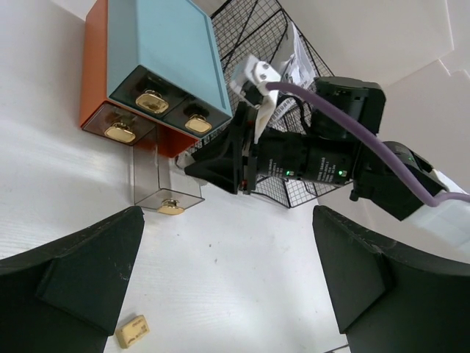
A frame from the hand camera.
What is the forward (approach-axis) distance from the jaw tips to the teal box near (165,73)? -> I'd say 23.7 centimeters.
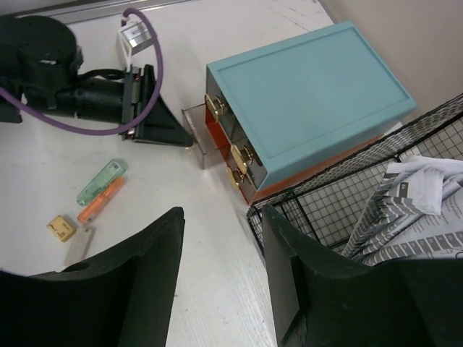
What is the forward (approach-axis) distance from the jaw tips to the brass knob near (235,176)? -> I'd say 18.2 centimeters.
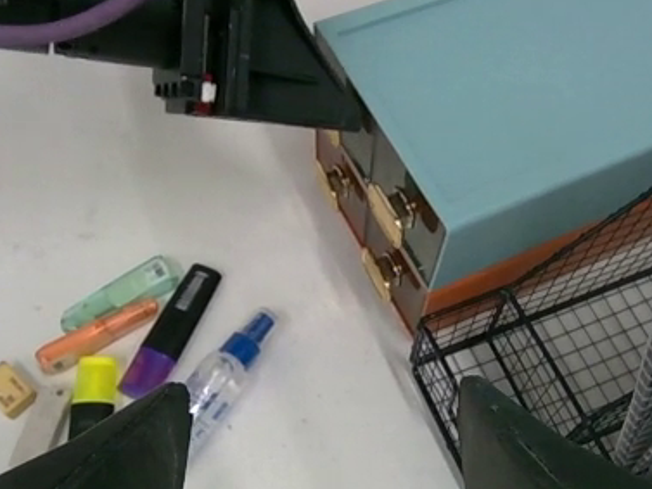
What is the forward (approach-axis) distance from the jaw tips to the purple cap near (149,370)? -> I'd say 17.3 centimeters.
